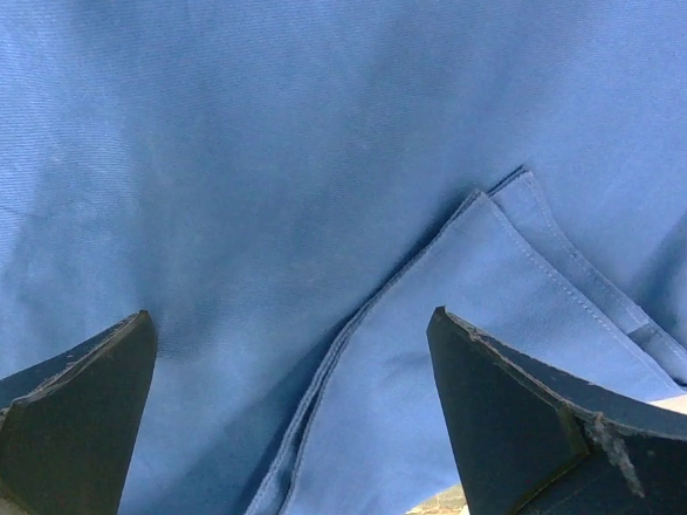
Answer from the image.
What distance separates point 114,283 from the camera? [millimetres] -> Looks like 139 millimetres.
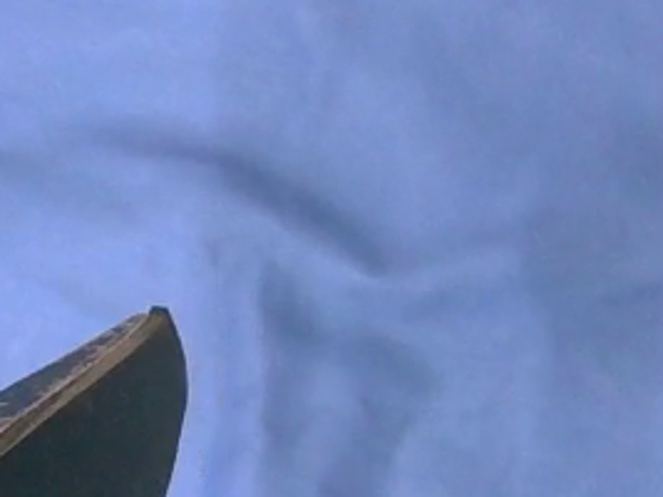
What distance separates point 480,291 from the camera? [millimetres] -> Looks like 251 millimetres.
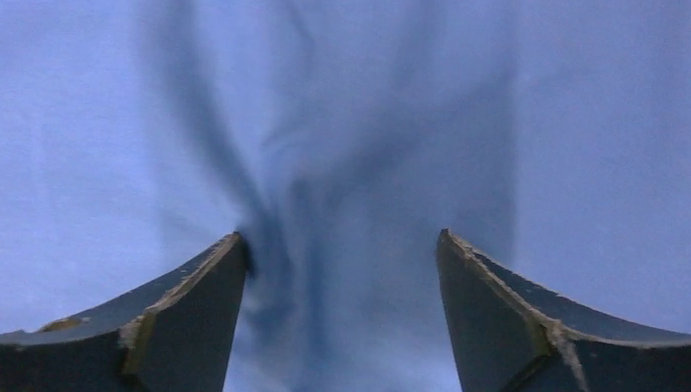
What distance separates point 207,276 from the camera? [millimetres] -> Looks like 106 millimetres.
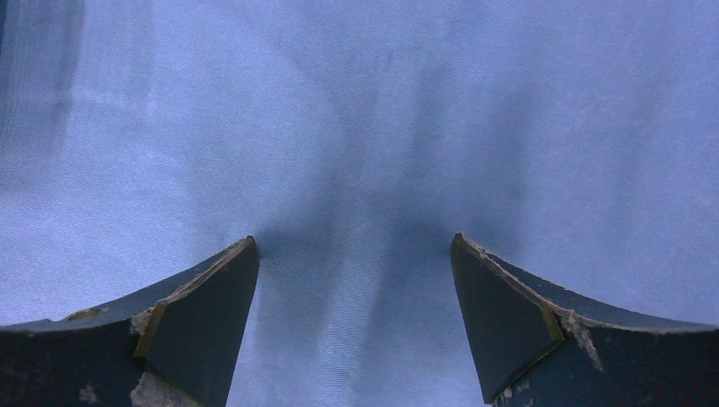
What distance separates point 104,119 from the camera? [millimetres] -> Looks like 153 millimetres.
